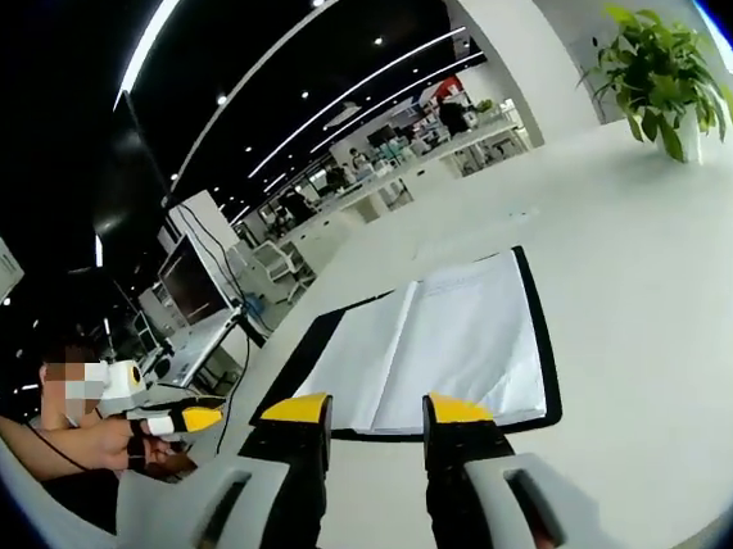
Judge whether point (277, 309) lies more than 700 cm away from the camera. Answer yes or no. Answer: no
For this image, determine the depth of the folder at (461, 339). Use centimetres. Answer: approximately 31.3 cm
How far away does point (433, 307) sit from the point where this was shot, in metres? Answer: approximately 0.402 m
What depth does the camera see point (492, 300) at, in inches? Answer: approximately 13.3 in
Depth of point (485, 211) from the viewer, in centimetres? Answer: approximately 62.3 cm
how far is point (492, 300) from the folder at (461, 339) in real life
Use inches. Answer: approximately 2.9 in
